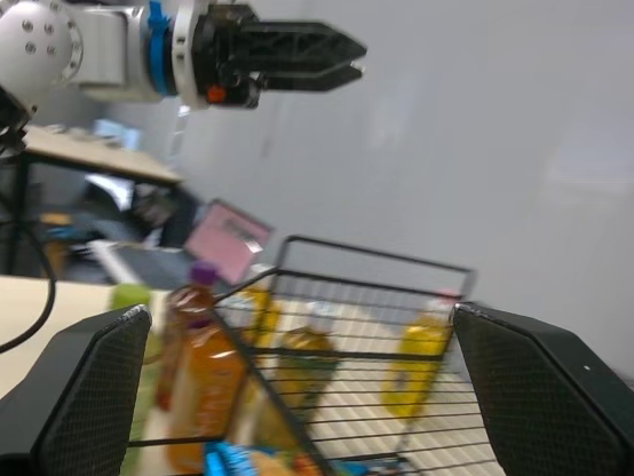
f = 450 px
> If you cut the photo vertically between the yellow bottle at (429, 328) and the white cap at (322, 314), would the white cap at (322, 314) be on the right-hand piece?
No
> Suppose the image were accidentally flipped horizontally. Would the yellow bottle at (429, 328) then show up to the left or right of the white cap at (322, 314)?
Left
